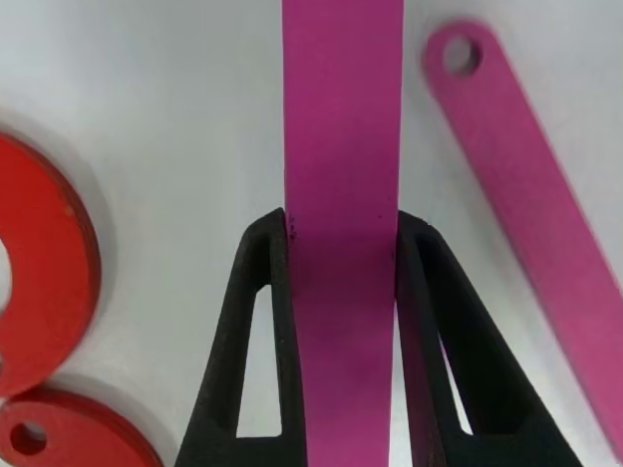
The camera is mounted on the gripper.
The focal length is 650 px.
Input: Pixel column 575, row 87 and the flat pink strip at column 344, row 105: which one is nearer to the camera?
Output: the flat pink strip at column 344, row 105
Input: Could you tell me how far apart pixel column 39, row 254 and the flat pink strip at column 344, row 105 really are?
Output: 8.7 cm
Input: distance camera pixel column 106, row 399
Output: 16.8 cm
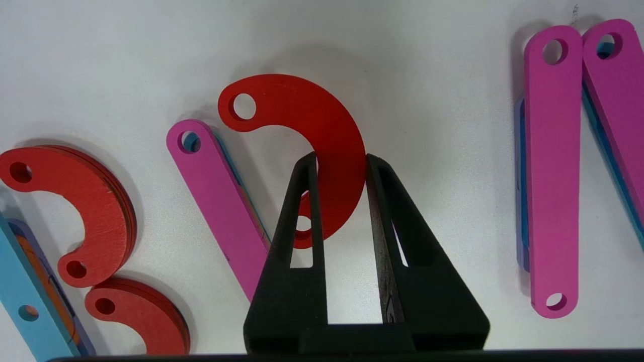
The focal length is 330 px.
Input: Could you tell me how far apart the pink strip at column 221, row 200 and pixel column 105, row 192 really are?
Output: 5.3 cm
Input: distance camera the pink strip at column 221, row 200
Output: 14.1 cm
